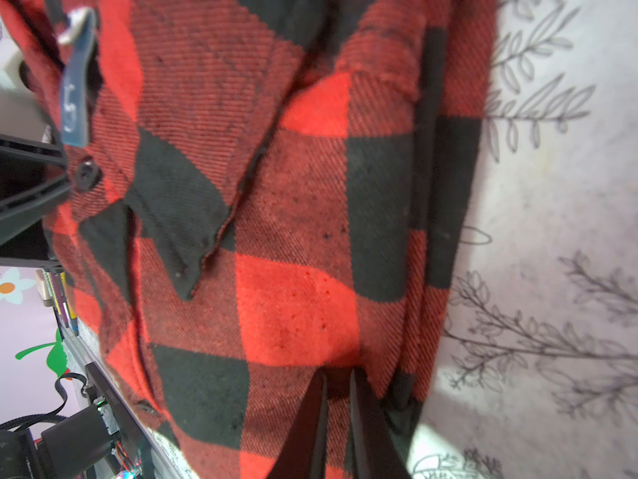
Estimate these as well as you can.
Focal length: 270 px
Who's farther from the camera here, the spot at pixel (252, 299) or the spot at pixel (299, 88)?
spot at pixel (252, 299)
I'd like to know the distance between the cloth at (292, 248) and the spot at pixel (463, 437). I need it in cm.
7.6
The spot at pixel (463, 437) or the spot at pixel (630, 438), farther from camera?
spot at pixel (463, 437)
What depth does the camera see the cloth at (292, 248) at? I need it in cm.
8.5
Say whether the spot at pixel (297, 58) is located less than 9.7 cm from the camera that shot this. Yes or no?
Yes
How far away does the spot at pixel (581, 338) sit from the point where this was shot? I need it in cm.
5.8
Estimate how far from the lens the spot at pixel (519, 395) is. I need it in cm.
6.9
